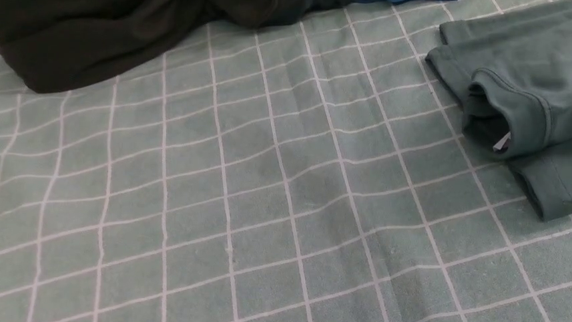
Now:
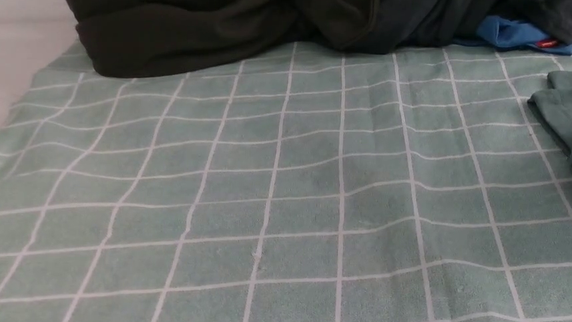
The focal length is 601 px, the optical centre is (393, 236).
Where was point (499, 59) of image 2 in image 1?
[396, 14]
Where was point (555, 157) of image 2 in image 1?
[453, 112]
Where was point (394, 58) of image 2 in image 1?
[302, 28]
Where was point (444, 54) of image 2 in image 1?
[347, 16]
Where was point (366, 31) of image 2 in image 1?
[271, 9]
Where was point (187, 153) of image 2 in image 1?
[142, 163]
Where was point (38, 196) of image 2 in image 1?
[28, 230]
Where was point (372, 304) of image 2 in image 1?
[329, 275]
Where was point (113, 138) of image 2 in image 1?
[72, 159]
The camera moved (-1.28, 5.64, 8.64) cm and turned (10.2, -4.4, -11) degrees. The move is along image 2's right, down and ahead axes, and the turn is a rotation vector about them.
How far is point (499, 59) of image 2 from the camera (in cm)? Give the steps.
Match in image 1: (396, 14)
Lens distortion: small
Corrected for the turn = (396, 14) rotated by (-10.2, 4.4, 11) degrees = (472, 136)
Parallax in y = 136 - 59 = 77 px
Pixels from centre = 136 - 236 = -100 px
Depth = (focal length · move down - pixels from centre · move ahead) / parallax = (601 · 5.64 - (-100) · 8.64) / 77 = (3389.64 - (-864)) / 77 = 4253.64 / 77 = 55.2 cm
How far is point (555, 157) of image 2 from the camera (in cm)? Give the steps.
Match in image 1: (453, 112)
Lens distortion: small
Corrected for the turn = (453, 112) rotated by (-10.2, 4.4, 11) degrees = (511, 237)
Parallax in y = 237 - 157 = 80 px
Pixels from centre = 237 - 236 = 1 px
Depth = (focal length · move down - pixels from centre · move ahead) / parallax = (601 · 5.64 - 1 · 8.64) / 80 = (3389.64 - 8.64) / 80 = 3381 / 80 = 42.3 cm
